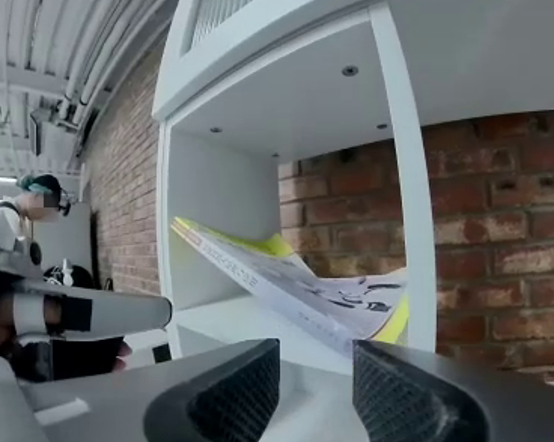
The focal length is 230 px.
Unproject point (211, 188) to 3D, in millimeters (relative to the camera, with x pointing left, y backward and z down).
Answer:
(94, -324, -46)

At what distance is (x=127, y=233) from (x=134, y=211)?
18.7cm

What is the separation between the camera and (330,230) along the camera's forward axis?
45.9 cm

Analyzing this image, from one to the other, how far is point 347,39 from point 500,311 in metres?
0.447

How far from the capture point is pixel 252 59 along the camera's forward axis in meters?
0.187

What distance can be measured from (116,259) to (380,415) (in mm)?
1780

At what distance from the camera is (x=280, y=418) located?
327 millimetres

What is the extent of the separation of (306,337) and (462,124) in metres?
0.421

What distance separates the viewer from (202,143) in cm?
31.5

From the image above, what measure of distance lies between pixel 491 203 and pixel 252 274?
1.275 feet

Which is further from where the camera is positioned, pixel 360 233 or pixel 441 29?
pixel 360 233

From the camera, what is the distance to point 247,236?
0.371 meters

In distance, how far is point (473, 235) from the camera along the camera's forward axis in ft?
0.956

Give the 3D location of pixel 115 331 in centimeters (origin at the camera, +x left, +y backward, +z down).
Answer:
(10.1, -11.9, 6.6)

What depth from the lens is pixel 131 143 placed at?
1.292m

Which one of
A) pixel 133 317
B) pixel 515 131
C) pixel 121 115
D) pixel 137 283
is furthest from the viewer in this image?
pixel 121 115

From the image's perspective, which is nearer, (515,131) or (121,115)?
(515,131)

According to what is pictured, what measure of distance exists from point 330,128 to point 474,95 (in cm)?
19.7

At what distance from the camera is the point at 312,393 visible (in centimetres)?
37.8

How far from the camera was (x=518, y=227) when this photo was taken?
0.243m

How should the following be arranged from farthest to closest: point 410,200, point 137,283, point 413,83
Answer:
1. point 137,283
2. point 413,83
3. point 410,200

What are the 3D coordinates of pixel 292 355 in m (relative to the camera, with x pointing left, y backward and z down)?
(-0.009, -0.152, 0.099)

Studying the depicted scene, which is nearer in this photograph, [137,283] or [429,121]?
[429,121]
